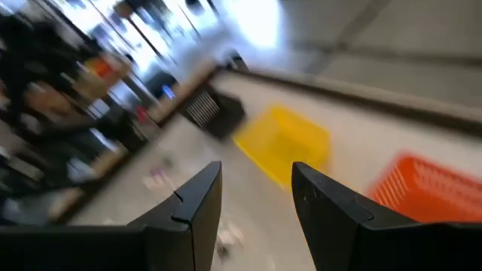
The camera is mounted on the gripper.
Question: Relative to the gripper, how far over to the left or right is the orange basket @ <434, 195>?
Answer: 20.8 centimeters right.

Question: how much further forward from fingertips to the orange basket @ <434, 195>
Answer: Approximately 14.0 centimeters.

